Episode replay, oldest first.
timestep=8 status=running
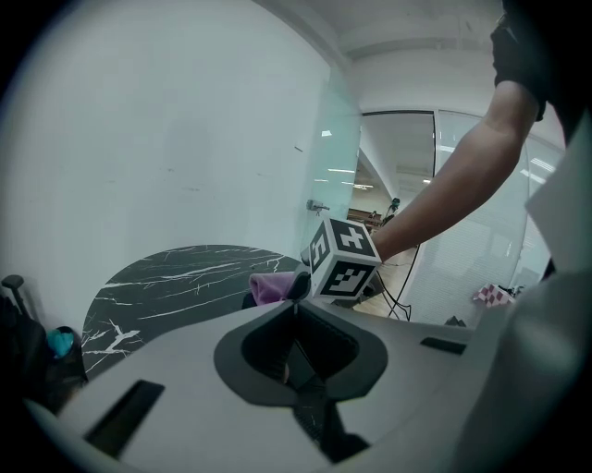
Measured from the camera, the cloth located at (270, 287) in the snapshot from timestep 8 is 26.3 centimetres away.
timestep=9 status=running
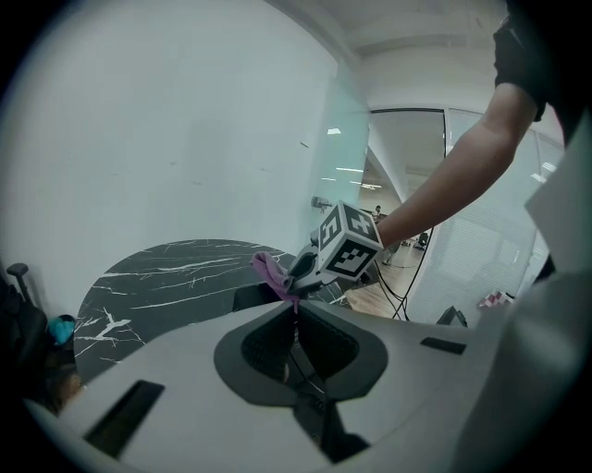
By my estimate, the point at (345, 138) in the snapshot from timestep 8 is 133.5 centimetres from the camera.
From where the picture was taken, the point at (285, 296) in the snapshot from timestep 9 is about 26.2 centimetres away.
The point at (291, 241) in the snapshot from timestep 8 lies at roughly 116.1 centimetres from the camera.
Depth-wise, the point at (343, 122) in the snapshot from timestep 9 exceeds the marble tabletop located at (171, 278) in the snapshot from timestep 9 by 78.3 centimetres.
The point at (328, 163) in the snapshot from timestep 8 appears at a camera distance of 123.0 centimetres.
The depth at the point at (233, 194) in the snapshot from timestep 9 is 72.0 centimetres.
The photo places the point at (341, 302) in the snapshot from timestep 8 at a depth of 18.3 centimetres.
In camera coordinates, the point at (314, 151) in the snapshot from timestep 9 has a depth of 100.3 centimetres.
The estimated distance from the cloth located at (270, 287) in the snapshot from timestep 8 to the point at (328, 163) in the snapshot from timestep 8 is 129.7 centimetres.
